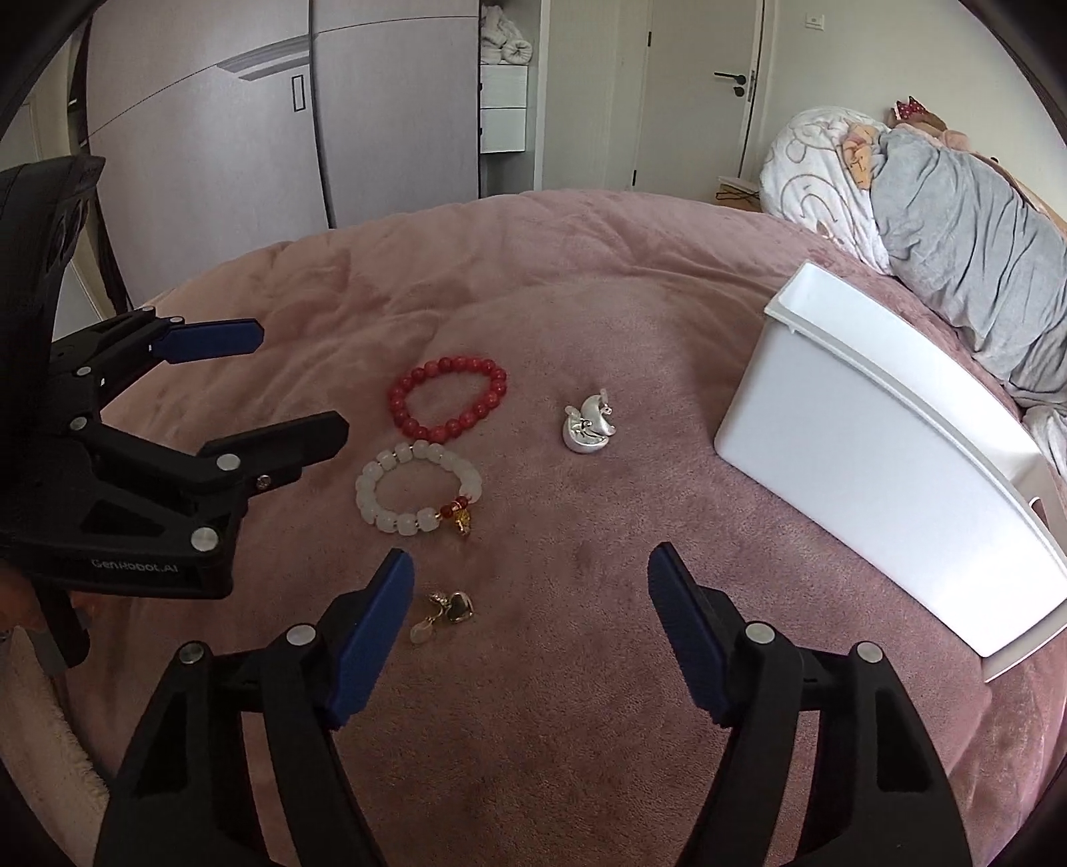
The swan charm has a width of 1.1 inches.
